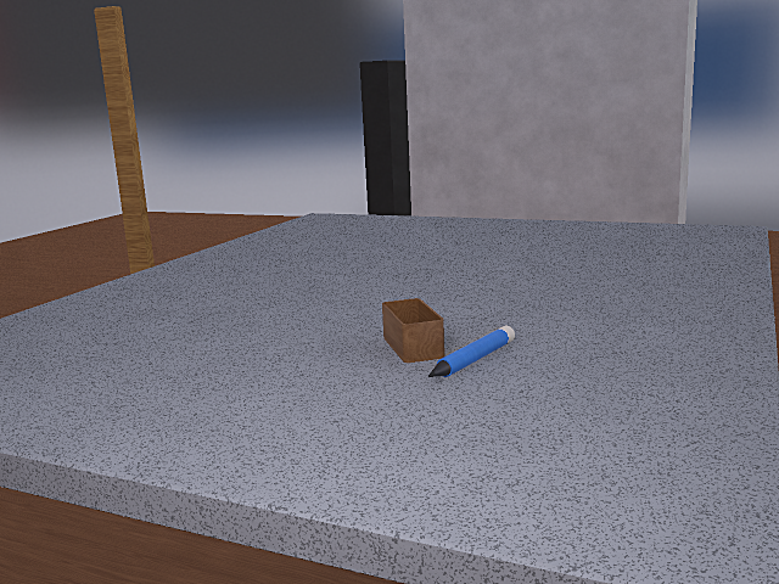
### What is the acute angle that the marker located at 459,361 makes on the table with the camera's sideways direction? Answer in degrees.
Approximately 52°.

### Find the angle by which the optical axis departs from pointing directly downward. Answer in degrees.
Approximately 75°.

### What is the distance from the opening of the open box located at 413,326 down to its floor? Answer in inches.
Approximately 1.2 in.

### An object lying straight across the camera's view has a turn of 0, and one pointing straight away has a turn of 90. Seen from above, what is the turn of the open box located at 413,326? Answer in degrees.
Approximately 75°.

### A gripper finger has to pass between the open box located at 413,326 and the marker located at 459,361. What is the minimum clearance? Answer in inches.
Approximately 0.7 in.

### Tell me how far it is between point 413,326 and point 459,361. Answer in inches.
Approximately 2.0 in.

